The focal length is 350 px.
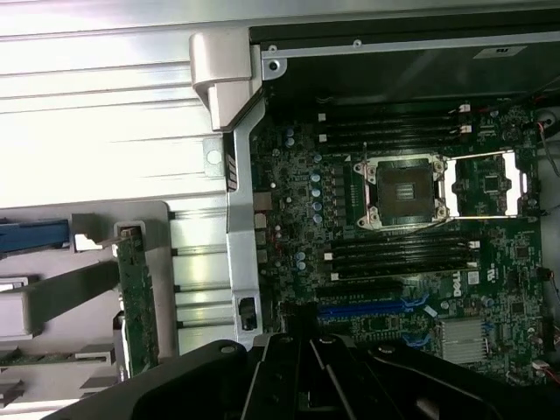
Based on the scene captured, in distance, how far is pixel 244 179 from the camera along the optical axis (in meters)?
0.22

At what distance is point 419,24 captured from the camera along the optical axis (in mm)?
200

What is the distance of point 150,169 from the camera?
0.37 m

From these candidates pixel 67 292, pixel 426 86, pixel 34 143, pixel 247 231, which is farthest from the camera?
pixel 34 143

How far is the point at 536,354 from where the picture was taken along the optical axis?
35.9 centimetres

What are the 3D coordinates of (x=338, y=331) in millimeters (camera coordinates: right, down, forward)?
(61, 120, 353)

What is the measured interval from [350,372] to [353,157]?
284 mm

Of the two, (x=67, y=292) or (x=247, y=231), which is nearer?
(x=247, y=231)

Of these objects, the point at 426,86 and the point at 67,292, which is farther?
the point at 426,86

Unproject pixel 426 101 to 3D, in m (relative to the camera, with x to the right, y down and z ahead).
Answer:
(0.149, -0.114, 0.346)

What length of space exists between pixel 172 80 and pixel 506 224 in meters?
0.38

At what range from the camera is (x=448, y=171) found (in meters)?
0.34

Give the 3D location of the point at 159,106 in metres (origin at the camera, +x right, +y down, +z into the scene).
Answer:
(-0.126, -0.114, 0.363)

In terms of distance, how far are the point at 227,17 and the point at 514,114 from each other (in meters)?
0.32

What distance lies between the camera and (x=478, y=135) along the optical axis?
351 mm

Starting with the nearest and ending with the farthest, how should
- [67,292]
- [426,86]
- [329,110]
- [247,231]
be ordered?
1. [247,231]
2. [67,292]
3. [426,86]
4. [329,110]

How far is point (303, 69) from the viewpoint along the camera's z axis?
224 mm

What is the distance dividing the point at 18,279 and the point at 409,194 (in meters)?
0.41

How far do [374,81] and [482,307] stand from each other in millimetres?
257

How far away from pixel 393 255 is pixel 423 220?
0.156 ft

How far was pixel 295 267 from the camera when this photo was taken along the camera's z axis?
0.35 meters

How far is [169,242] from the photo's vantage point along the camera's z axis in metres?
0.36

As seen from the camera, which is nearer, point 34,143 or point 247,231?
point 247,231
